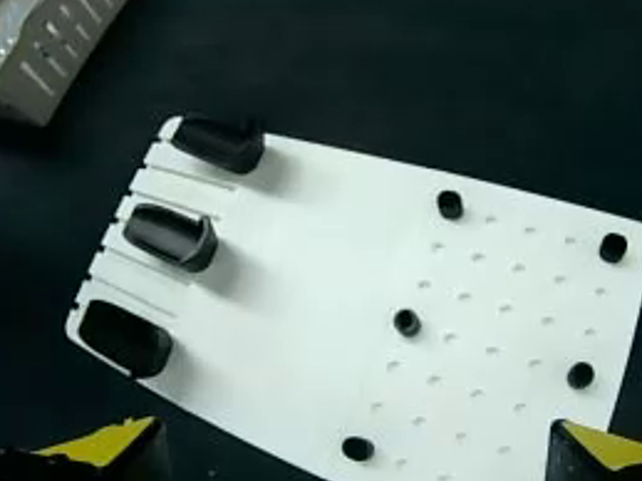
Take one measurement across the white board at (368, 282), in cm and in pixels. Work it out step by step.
Physical size ≈ 16.0 cm
Endpoints: (302, 471), (410, 165)
Size in the image = √((410 − 302)² + (471 − 165)²) = 324 px
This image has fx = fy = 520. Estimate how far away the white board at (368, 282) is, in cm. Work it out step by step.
Depth = focal length × physical size / size in the image = 520 × 16.0 / 324 = 25.7 cm
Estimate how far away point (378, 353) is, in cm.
23.4
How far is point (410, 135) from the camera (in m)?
0.285
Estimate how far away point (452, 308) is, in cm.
23.3
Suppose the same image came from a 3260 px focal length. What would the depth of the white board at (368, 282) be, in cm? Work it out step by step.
Depth = focal length × physical size / size in the image = 3260 × 16.0 / 324 = 161.0 cm
